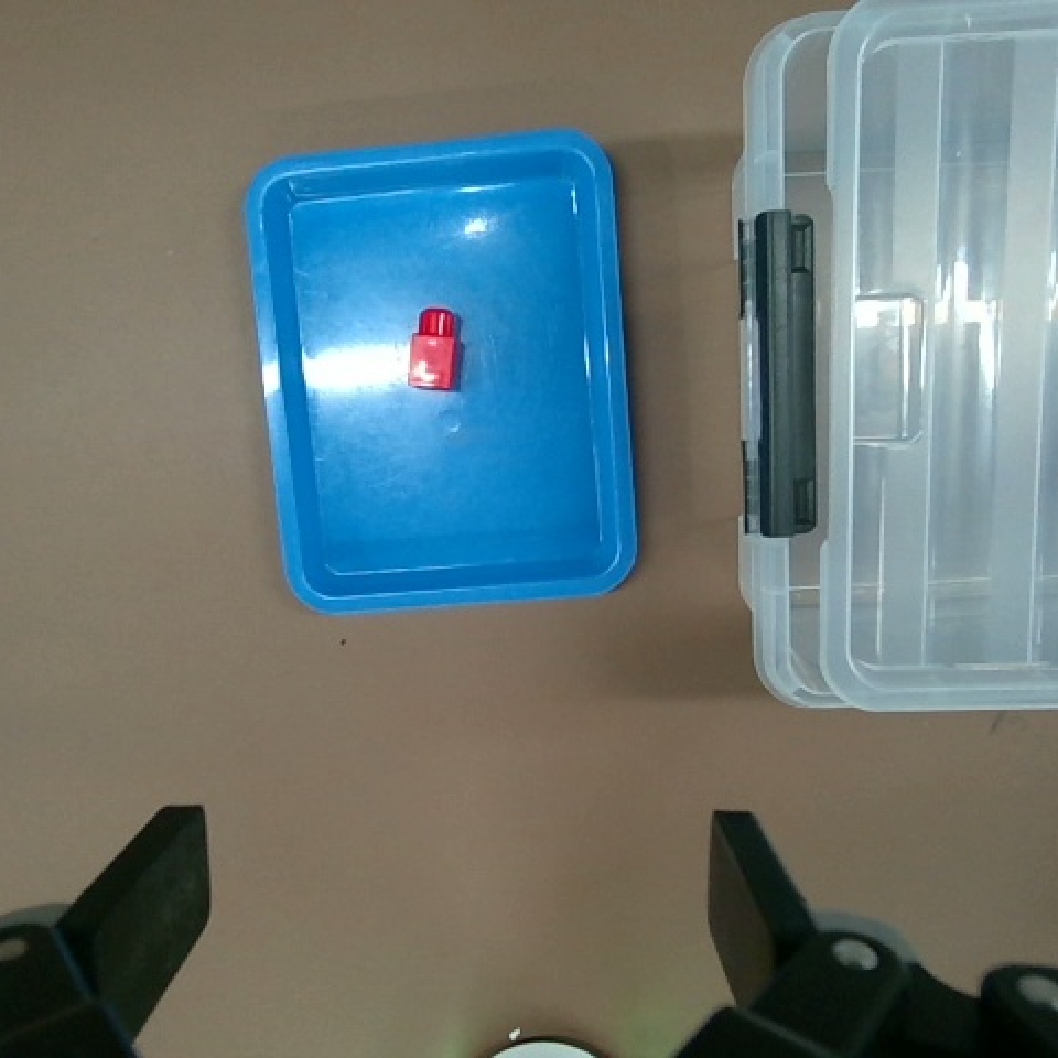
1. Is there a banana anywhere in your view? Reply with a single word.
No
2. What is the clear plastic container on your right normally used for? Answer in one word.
Storage
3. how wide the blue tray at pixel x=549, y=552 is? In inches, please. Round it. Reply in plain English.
That'd be about 10 inches.
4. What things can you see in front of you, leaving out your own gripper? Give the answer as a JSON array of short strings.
["blue tray", "small red block", "clear plastic container with a dark latch", "round white object with a dark rim"]
